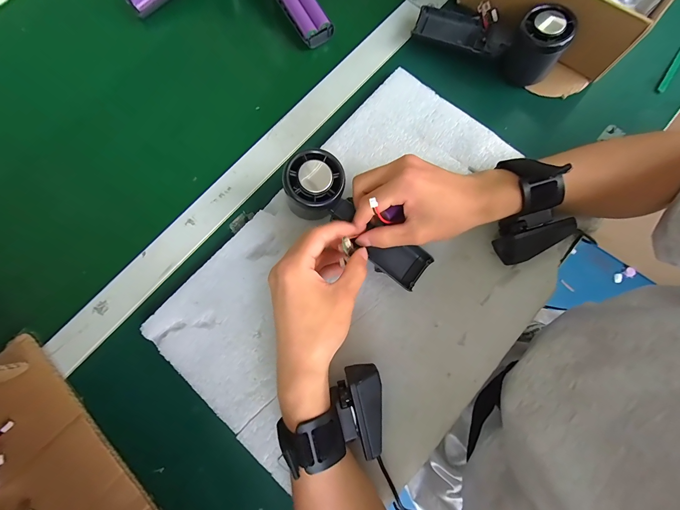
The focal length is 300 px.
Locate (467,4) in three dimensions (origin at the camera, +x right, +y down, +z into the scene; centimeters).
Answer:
(15.8, -31.0, 37.1)

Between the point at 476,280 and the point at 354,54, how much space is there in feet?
0.995

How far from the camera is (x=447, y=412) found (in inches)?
10.77

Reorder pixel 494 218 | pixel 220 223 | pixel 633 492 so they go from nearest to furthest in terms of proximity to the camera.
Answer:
pixel 633 492 < pixel 494 218 < pixel 220 223

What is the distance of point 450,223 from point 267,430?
247mm

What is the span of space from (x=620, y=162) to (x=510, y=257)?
11.8 centimetres

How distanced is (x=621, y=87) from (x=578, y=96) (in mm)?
55

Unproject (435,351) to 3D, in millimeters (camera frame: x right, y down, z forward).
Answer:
(92, 93, 288)

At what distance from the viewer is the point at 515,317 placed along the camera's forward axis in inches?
11.47

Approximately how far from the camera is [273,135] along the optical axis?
34.7 centimetres

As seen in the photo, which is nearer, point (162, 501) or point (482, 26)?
point (162, 501)

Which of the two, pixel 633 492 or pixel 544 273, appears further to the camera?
pixel 544 273

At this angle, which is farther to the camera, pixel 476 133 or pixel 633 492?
pixel 476 133

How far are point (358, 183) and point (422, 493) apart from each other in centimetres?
41.5

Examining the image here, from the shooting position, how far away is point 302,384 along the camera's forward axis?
0.218 m

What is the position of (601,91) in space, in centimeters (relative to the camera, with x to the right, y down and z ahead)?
(30.7, -19.2, 35.2)

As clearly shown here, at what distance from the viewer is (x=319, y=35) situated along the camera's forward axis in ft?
1.200

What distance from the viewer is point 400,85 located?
34.5cm

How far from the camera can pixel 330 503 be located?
0.704ft

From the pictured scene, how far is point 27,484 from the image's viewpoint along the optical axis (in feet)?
0.881

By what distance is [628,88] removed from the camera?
35.3 centimetres

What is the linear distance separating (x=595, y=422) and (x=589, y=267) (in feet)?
3.498

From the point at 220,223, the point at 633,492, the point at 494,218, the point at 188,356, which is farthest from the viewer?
the point at 220,223
